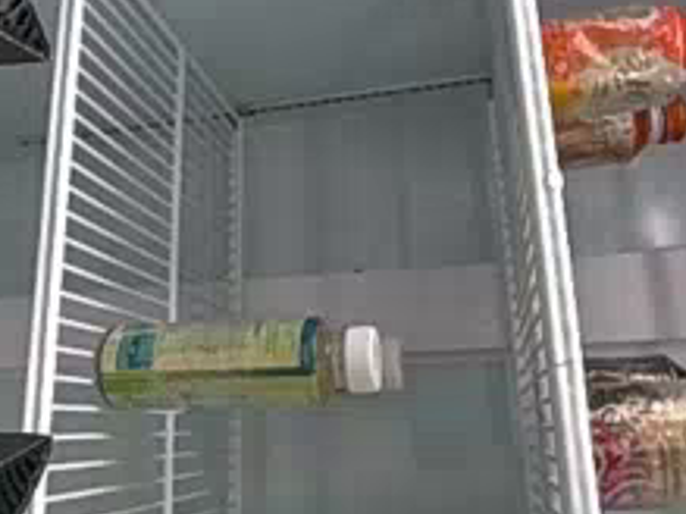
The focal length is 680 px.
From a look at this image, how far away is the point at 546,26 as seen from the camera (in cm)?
43.3

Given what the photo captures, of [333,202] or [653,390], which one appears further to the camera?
[333,202]

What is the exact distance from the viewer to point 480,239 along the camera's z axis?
0.715 m

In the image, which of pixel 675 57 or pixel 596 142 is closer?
pixel 675 57

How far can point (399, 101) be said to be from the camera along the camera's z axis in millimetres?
748

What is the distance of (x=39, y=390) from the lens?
0.376m

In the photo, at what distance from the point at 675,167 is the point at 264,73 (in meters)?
0.418

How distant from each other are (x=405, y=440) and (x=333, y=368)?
295 mm

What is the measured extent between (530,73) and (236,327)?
229mm

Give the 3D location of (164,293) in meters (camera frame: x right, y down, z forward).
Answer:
(-0.160, 0.032, 0.597)

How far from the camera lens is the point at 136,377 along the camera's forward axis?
16.86 inches

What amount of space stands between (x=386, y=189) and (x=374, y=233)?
0.050 meters

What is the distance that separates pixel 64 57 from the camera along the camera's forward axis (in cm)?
42.5

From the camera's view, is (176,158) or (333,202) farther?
(333,202)

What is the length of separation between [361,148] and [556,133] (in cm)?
25.5

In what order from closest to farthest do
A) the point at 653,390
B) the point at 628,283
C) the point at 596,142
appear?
the point at 653,390, the point at 596,142, the point at 628,283

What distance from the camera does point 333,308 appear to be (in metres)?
0.704

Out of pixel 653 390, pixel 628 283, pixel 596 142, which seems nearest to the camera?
pixel 653 390

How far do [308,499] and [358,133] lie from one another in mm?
390

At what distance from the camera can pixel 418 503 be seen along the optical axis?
2.188 ft

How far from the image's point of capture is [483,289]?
68.0cm

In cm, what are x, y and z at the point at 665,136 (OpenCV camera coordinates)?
(25.1, -9.5, 54.8)

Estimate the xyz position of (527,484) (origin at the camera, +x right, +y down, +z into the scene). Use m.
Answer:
(0.169, 0.210, 0.647)
